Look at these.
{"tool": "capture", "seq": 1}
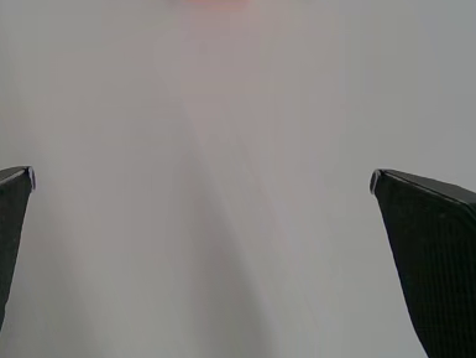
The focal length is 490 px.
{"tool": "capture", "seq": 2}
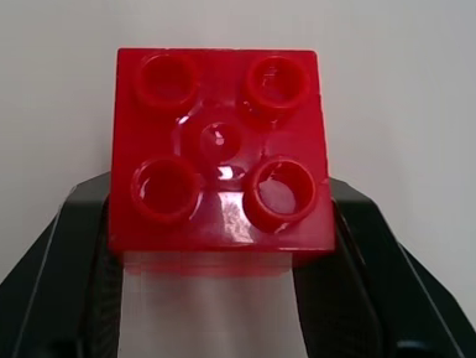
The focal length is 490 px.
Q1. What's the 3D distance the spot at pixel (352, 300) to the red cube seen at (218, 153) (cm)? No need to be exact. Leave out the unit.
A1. 3

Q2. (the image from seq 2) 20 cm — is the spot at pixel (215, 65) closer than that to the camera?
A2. yes

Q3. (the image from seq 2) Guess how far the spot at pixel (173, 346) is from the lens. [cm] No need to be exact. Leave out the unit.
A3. 10

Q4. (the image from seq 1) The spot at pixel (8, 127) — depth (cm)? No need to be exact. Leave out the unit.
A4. 16

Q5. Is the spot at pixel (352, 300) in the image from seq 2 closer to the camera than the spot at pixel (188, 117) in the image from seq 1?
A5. yes

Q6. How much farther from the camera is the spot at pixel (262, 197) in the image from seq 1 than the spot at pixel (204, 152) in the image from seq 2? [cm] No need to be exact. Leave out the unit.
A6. 9

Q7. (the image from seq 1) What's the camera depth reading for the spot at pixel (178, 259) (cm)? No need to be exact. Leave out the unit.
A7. 15

